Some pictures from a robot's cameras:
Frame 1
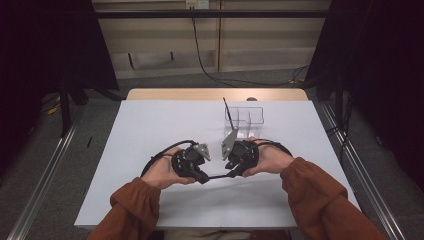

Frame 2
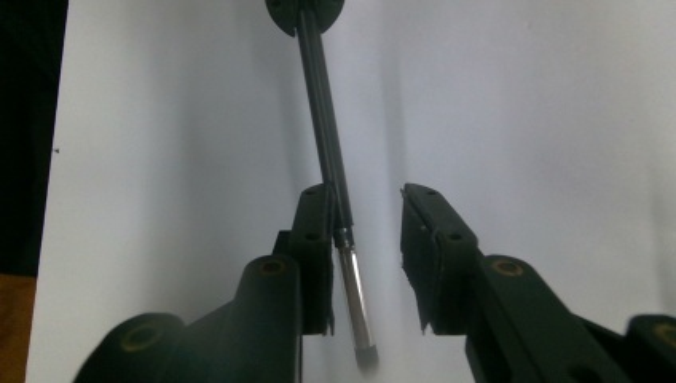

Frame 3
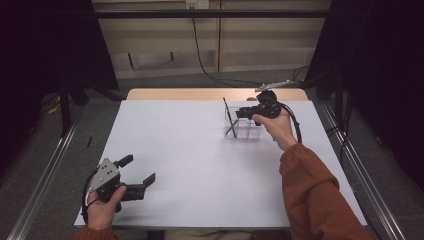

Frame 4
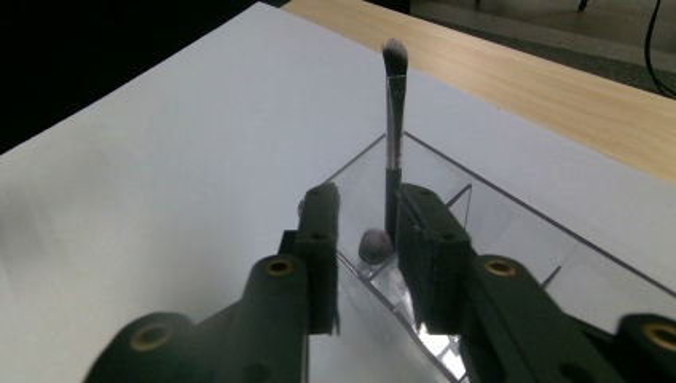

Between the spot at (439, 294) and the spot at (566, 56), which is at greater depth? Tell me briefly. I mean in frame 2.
The spot at (566, 56) lies farther out.
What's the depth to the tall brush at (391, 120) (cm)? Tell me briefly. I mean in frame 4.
I'd say 14.2 cm.
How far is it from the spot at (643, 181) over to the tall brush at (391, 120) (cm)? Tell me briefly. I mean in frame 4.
19.3 cm
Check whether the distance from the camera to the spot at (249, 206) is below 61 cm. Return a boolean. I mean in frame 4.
true
